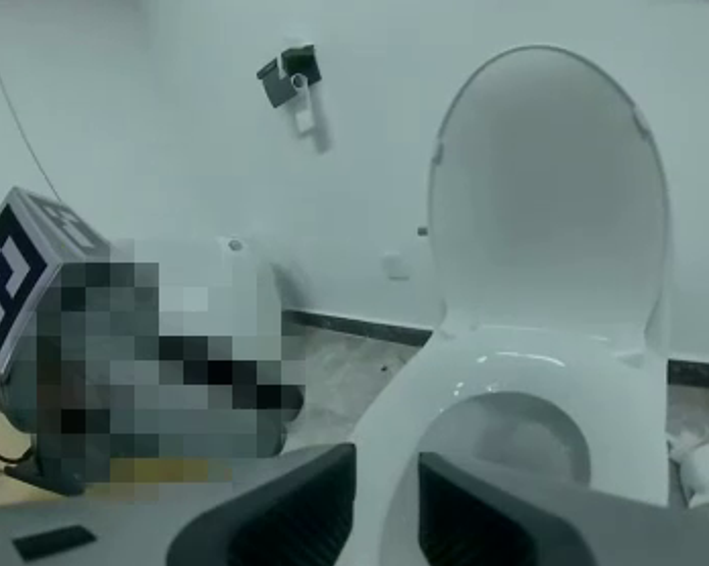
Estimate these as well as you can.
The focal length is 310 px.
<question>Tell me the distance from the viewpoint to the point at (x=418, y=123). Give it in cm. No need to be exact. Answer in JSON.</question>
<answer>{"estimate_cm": 74}</answer>
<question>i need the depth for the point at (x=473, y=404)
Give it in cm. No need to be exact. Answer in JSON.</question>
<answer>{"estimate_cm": 41}</answer>
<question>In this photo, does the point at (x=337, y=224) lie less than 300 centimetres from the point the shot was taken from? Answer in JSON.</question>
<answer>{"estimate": true}</answer>
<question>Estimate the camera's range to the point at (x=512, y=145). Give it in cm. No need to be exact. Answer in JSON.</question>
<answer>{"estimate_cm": 38}</answer>
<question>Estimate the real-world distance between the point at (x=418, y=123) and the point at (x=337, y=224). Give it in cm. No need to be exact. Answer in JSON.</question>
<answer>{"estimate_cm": 48}</answer>
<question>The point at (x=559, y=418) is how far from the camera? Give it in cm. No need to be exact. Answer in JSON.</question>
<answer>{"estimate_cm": 34}</answer>
